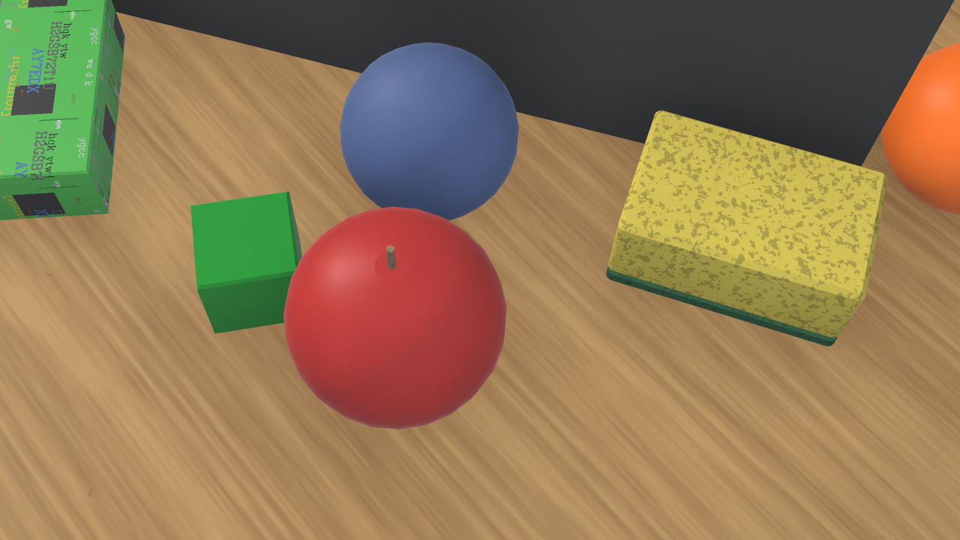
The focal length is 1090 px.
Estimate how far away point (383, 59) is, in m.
0.393
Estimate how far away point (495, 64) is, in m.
0.436
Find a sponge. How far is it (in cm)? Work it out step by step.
Pixel: (749, 228)
Edges: (628, 194), (871, 264)
Size in the image = √((871 - 628)² + (264 - 194)²) = 253 px
Physical size ≈ 8.7 cm
Distance = focal length · physical size / size in the image = 1090 · 8.7 / 253 = 37.5 cm
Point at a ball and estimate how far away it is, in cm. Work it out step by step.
Pixel: (429, 130)
Edges: (343, 113), (517, 145)
Size in the image = √((517 - 343)² + (145 - 113)²) = 177 px
Physical size ≈ 6.4 cm
Distance = focal length · physical size / size in the image = 1090 · 6.4 / 177 = 39.4 cm
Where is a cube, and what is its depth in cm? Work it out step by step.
Pixel: (245, 259)
Edges: (238, 199), (257, 326)
Size in the image = √((257 - 238)² + (326 - 199)²) = 128 px
Physical size ≈ 4.7 cm
Distance = focal length · physical size / size in the image = 1090 · 4.7 / 128 = 40.0 cm
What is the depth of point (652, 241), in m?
0.385
